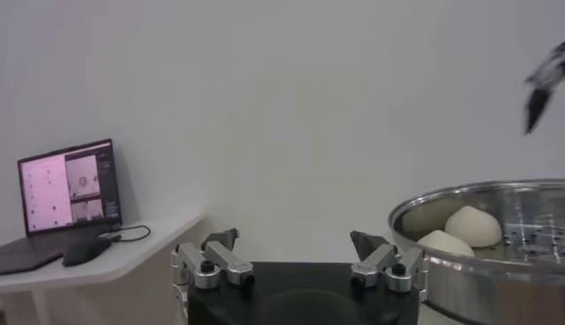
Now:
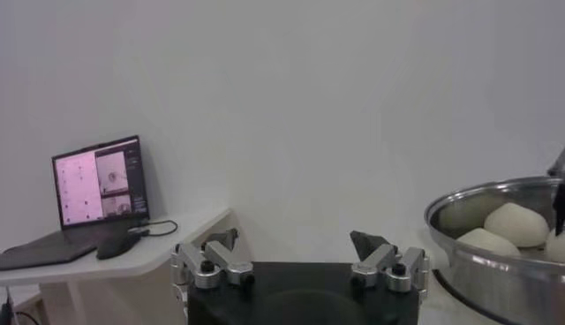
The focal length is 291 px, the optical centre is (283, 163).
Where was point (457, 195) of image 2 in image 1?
[419, 199]
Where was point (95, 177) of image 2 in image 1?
[65, 182]
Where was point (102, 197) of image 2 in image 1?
[72, 202]
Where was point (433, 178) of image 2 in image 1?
[402, 183]
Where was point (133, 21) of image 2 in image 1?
[107, 23]
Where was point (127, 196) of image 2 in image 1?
[98, 201]
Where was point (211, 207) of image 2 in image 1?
[186, 211]
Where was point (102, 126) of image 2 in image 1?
[73, 129]
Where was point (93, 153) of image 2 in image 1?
[62, 156]
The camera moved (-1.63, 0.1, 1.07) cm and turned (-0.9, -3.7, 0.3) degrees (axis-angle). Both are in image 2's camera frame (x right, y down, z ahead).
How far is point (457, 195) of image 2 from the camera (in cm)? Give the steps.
Match in image 1: (419, 199)
Lens distortion: small
With the camera's turn undone = (419, 199) rotated by (0.9, 3.7, -0.3) degrees = (443, 195)
Shift in x = 443 - 457 = -14 px
Pixels from centre = 443 - 283 = 160 px
Depth = (focal length * move right - pixels from centre * move ahead) / shift = (291 * (-1.63) - 160 * 1.07) / (-14) = (-474.33 - 171.2) / (-14) = -645.53 / (-14) = 46.1 cm
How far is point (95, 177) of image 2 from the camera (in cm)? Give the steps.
Match in image 1: (65, 182)
Lens distortion: small
With the camera's turn undone = (65, 182) rotated by (0.9, 3.7, -0.3) degrees = (93, 178)
Shift in x = 93 - 95 = -2 px, too small to triangulate
Depth by eye ≈ 90.3 cm
